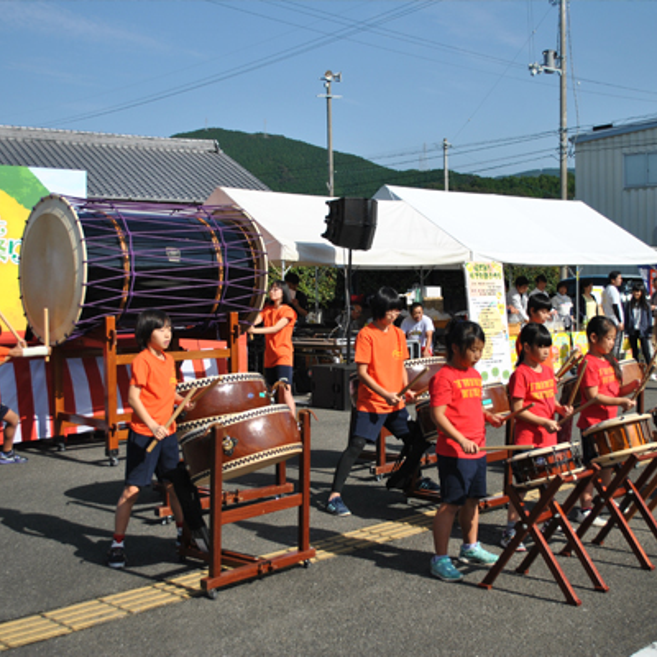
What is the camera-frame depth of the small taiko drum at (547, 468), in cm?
442.2
